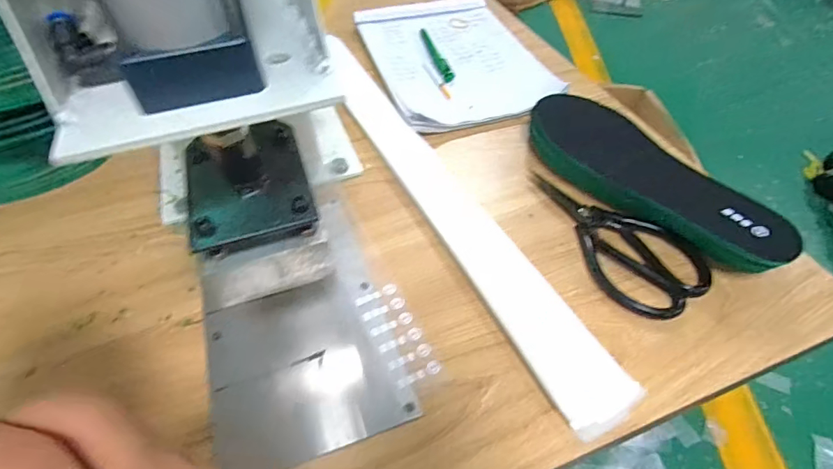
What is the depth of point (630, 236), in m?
0.410
